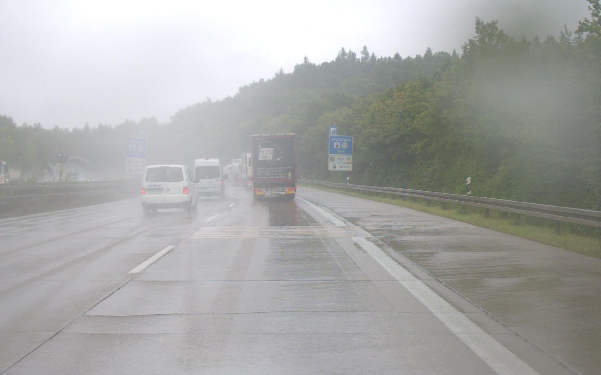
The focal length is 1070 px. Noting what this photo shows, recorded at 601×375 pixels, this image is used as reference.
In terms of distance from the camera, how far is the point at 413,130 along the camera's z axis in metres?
76.5

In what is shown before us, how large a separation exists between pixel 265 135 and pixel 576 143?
26177 millimetres

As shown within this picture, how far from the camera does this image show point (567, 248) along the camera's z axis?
2111cm

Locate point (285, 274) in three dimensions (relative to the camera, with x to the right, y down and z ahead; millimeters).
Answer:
(-722, 5266, 62214)

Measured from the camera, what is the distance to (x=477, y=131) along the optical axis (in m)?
55.2

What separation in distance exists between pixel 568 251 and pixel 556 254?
1.24 meters

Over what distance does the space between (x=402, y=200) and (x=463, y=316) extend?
135 ft

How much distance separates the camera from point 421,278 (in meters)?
15.5

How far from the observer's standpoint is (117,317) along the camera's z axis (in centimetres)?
1111

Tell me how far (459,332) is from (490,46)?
2168 inches

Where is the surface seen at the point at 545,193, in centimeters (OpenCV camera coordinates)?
(951, 36, 4121)

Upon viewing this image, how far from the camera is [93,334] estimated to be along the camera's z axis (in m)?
10.0

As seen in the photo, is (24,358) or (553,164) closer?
(24,358)

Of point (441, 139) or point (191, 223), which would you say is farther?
point (441, 139)

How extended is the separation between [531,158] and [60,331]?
1284 inches

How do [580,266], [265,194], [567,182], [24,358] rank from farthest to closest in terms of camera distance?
1. [265,194]
2. [567,182]
3. [580,266]
4. [24,358]

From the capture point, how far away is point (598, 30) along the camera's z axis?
40.6 meters

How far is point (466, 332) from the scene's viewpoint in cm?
1032

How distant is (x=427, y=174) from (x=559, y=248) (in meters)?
52.6

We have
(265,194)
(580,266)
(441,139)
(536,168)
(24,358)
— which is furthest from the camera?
(441,139)

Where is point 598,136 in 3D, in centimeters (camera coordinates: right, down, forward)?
(1025, -162, 3667)

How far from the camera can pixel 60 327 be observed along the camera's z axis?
10339 mm

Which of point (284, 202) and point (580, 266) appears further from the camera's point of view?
point (284, 202)
